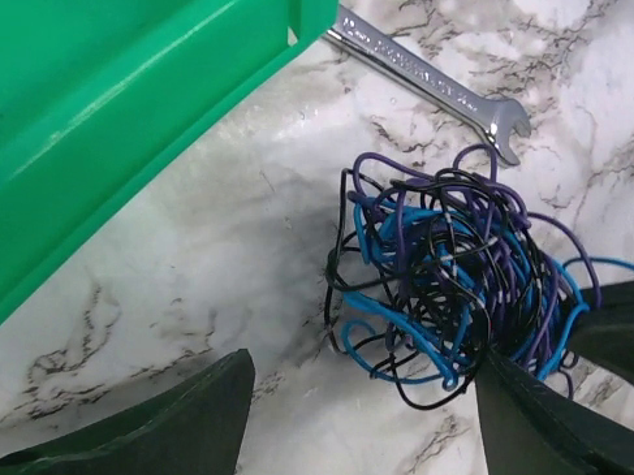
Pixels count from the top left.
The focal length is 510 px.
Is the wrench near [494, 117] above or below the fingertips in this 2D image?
Above
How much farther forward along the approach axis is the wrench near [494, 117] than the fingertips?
12.7cm
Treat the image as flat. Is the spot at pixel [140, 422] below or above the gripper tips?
Below
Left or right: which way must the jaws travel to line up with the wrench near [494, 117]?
Right
